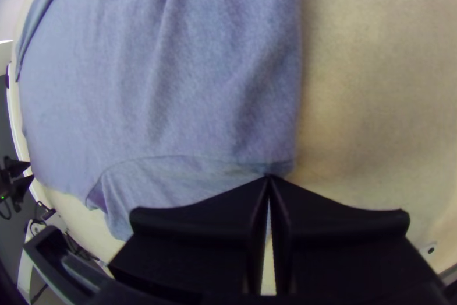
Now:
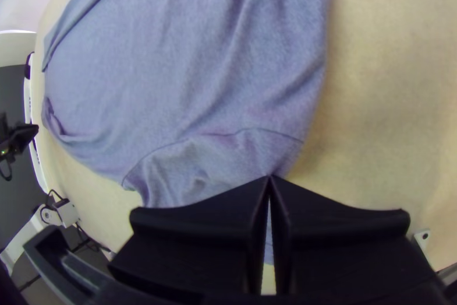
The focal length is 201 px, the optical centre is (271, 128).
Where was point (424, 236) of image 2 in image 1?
[430, 250]
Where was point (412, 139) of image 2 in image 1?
[427, 145]
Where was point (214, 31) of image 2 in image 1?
[146, 10]
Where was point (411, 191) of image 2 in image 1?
[420, 208]
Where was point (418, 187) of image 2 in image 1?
[428, 203]
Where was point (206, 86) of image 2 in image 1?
[140, 84]
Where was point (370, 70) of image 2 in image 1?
[370, 45]
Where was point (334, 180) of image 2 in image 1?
hidden
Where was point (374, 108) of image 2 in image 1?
[376, 103]
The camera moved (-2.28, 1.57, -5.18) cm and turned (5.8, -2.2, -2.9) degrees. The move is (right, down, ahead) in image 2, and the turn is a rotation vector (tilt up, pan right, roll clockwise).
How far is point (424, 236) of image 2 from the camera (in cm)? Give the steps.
Match in image 1: (430, 250)
Lens distortion: too large to triangulate
Estimated depth ≈ 15.0 cm
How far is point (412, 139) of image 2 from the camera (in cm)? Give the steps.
Match in image 1: (427, 145)
Lens distortion: too large to triangulate
Estimated depth ≈ 14.2 cm
